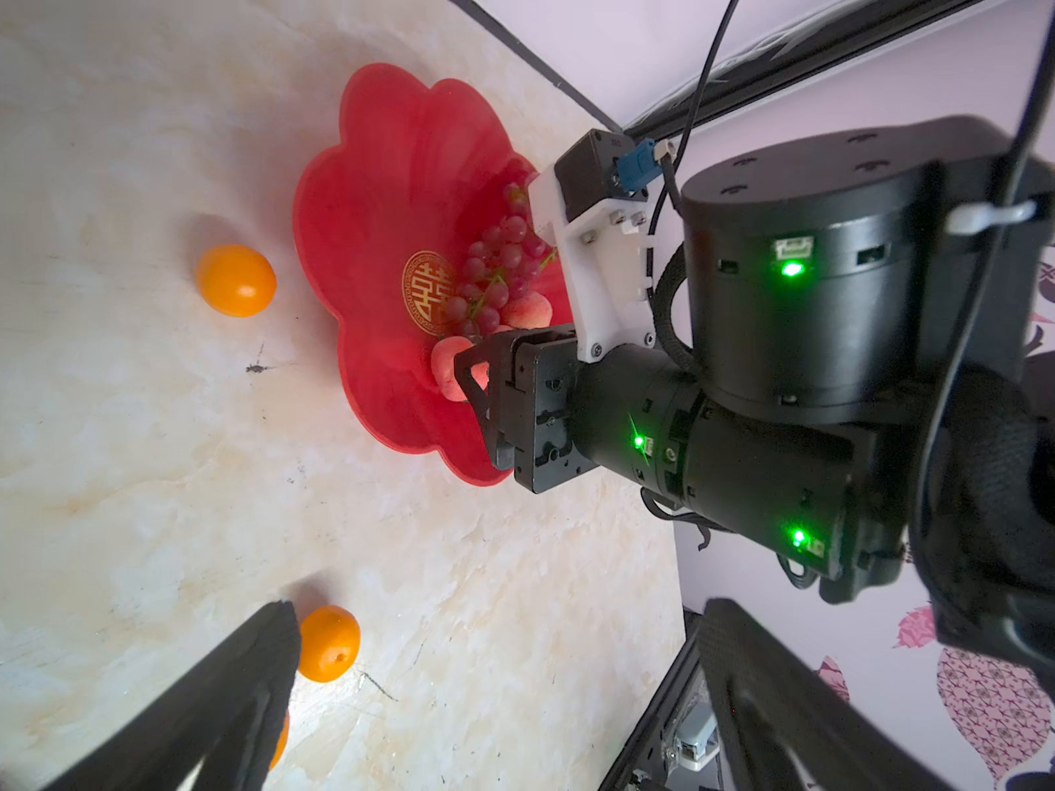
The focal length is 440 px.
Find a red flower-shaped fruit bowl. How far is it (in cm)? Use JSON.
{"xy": [398, 196], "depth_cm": 31.0}
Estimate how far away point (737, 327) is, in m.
0.121
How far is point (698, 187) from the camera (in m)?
0.125
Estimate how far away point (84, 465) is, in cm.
17.7
